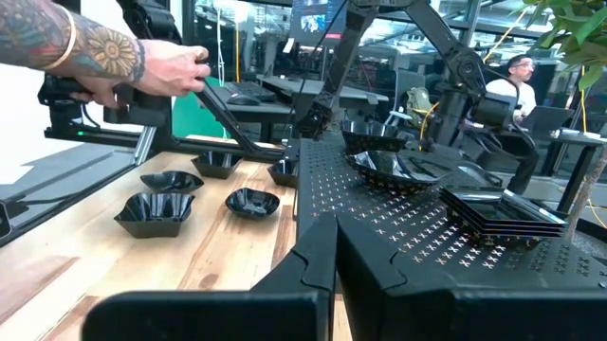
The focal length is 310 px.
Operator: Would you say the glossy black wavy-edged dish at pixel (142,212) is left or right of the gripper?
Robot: Left
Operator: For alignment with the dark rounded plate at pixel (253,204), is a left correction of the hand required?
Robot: Yes
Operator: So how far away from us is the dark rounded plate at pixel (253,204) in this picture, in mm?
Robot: 507 millimeters
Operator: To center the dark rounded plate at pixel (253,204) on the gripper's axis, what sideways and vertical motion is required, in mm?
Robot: 103 millimeters left, then 173 millimeters down
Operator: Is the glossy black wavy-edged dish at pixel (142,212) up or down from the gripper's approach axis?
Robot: Down
